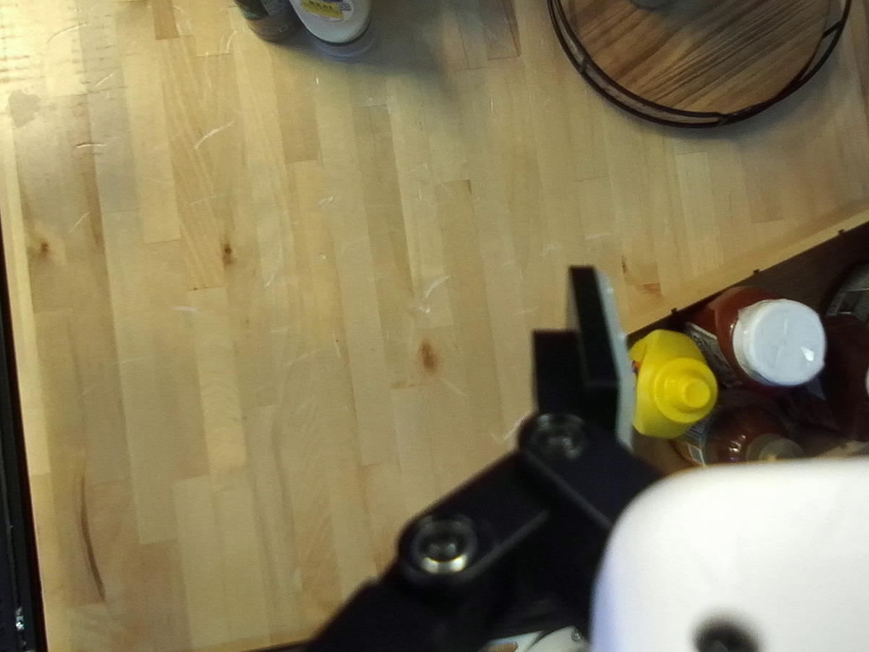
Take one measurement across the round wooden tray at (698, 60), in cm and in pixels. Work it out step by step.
True size ≈ 24.2 cm
Opposite edges: (551, 15), (845, 15)
Size in pixels = 845 − 551 = 294 px
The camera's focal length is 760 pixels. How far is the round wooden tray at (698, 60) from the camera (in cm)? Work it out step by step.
Depth = focal length × true size / size in pixels = 760 × 24.2 / 294 = 62.6 cm
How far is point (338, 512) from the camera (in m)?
0.582
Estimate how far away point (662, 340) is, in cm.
48.9
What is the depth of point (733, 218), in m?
0.623
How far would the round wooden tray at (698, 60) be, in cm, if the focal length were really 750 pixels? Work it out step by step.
Depth = focal length × true size / size in pixels = 750 × 24.2 / 294 = 61.7 cm
